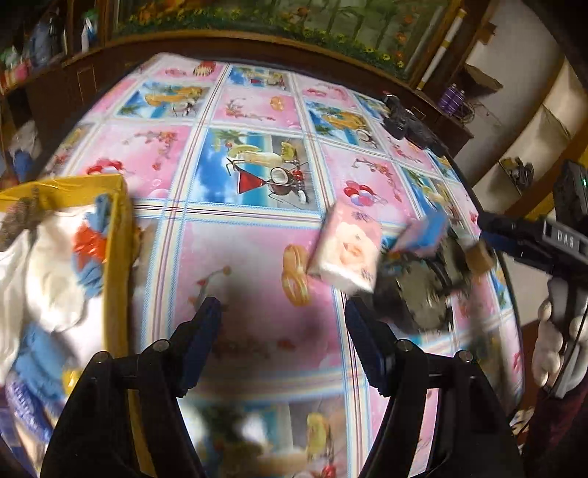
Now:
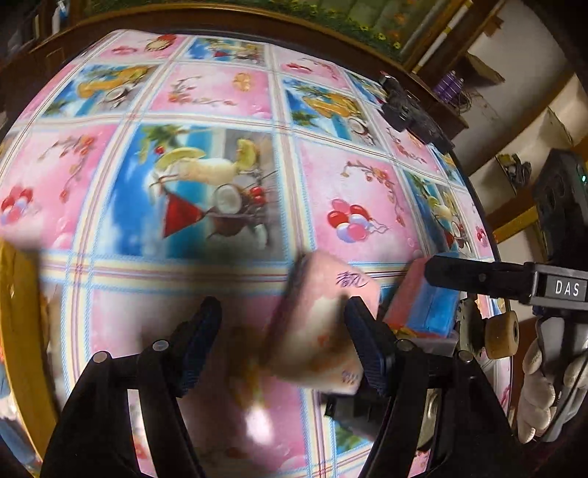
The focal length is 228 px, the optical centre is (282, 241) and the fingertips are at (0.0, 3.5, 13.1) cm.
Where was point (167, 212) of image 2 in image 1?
[240, 180]
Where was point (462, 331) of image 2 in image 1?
[446, 256]
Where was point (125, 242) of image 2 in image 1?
[212, 194]
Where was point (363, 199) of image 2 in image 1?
[369, 182]
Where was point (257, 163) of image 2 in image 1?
[295, 156]
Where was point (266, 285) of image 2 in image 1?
[308, 223]
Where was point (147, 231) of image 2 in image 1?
[228, 189]
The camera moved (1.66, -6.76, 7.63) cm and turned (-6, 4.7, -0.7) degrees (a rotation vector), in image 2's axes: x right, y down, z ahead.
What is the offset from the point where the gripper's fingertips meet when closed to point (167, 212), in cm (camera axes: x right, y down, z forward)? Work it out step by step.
Match in image 1: (240, 180)
Lens distortion: large, but it mostly cancels out here
With the camera's turn undone = (240, 180) rotated by (6, -4.7, 0.7) degrees = (219, 151)
Parallax in y = 151 - 212 = -61 px
Pixels from centre = 151 - 241 = -90 px
Depth = (focal length * move down - pixels from centre * move ahead) / parallax = (228 * (-6.76) - (-90) * 7.63) / (-61) = (-1541.28 - (-686.7)) / (-61) = -854.58 / (-61) = 14.0 cm
Right of the camera: about -7.9 cm
Down from the camera: about -2.0 cm
From the fingertips = (right, down, depth) - fingertips = (-7.9, -2.0, 14.0) - (0.0, 3.5, 13.1) = (-7.9, -5.5, 0.9) cm
If I closed now, would that point be between the fingertips? no
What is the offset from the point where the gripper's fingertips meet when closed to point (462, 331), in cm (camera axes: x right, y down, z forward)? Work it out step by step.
Match in image 1: (446, 256)
Lens distortion: too large to triangulate
Depth: about 11.3 cm
Right of the camera: about 12.7 cm
Down from the camera: about 6.3 cm
From the fingertips = (right, down, depth) - fingertips = (12.7, 6.3, 11.3) - (0.0, 3.5, 13.1) = (12.7, 2.8, -1.8) cm
If I closed now, would that point be between the fingertips? no
